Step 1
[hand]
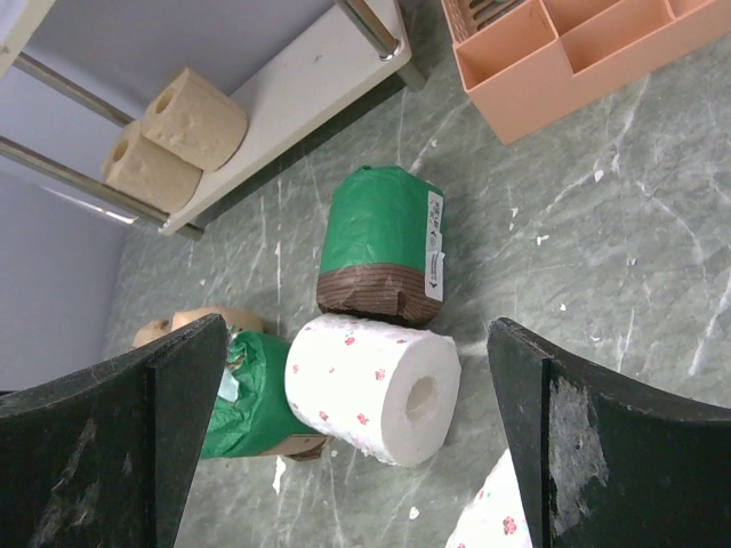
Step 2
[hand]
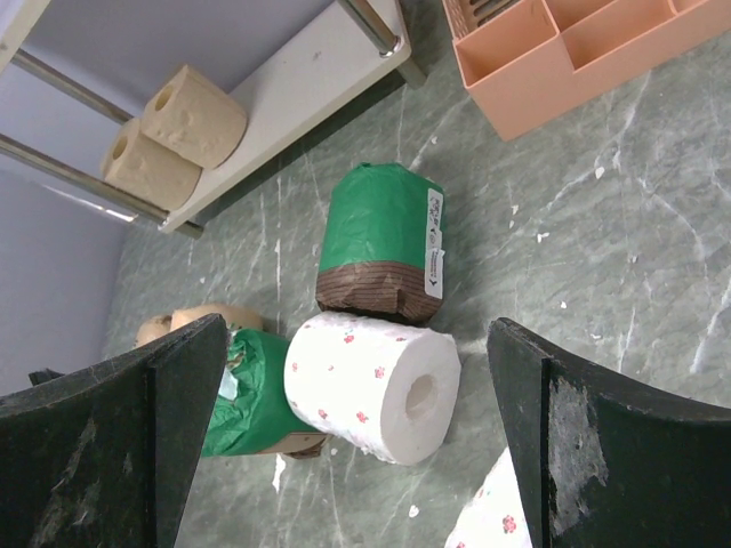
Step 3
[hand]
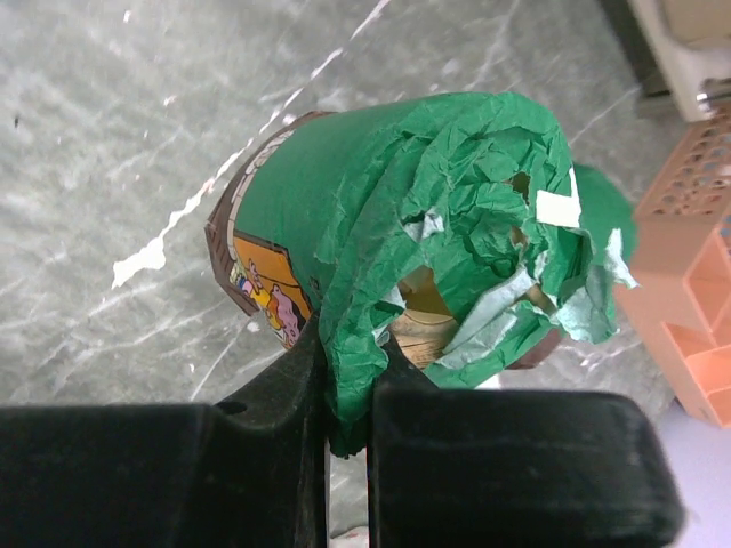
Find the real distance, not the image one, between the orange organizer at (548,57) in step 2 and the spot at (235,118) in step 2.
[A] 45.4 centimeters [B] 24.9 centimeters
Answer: [A]
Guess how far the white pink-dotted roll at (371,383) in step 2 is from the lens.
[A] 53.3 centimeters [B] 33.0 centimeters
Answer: [B]
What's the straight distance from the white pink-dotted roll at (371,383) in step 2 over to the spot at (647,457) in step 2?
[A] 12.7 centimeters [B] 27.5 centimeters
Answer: [B]
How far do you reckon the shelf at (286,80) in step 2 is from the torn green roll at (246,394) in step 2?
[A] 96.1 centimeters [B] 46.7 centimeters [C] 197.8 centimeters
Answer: [B]
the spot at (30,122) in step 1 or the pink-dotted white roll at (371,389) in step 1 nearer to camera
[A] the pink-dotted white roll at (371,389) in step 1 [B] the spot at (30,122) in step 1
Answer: [A]
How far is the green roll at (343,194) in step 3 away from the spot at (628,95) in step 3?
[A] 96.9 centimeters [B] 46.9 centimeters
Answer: [B]
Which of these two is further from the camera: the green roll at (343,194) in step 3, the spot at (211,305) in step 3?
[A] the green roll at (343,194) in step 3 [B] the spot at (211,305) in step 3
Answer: [B]
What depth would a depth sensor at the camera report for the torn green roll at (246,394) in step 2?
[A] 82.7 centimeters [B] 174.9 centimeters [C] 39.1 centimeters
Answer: [C]
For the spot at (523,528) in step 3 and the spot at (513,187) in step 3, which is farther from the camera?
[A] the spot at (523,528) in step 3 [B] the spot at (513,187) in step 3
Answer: [B]
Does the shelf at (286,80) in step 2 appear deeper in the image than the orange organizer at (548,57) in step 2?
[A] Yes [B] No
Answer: [A]
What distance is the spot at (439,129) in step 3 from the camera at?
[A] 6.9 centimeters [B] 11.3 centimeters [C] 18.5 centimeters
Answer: [B]
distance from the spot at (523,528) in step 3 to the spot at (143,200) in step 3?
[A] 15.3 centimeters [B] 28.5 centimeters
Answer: [B]
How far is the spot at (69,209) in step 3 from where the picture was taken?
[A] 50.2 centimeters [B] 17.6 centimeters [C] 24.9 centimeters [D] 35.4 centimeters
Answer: [C]
